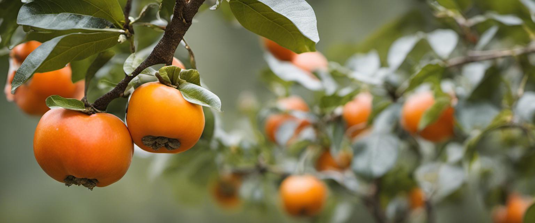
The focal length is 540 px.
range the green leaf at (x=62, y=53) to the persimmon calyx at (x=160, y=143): 0.099 meters
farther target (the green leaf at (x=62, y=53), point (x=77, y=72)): point (x=77, y=72)
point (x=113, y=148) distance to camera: 0.382 meters
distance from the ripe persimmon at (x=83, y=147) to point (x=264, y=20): 0.160 meters
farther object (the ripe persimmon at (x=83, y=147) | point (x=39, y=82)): point (x=39, y=82)
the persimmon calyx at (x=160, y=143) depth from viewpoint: 0.392 meters
